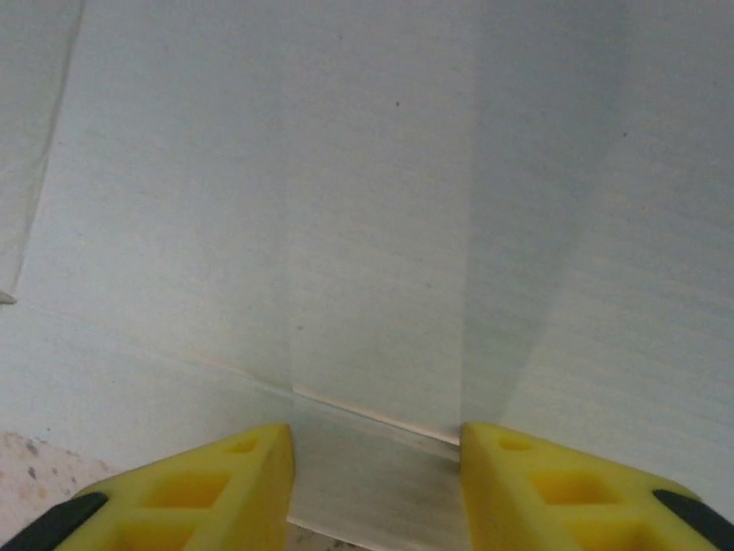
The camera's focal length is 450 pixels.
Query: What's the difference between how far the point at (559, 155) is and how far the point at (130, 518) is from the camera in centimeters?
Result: 3.5
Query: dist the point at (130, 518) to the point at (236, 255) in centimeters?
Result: 5.2
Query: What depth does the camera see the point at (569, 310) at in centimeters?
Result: 9.4
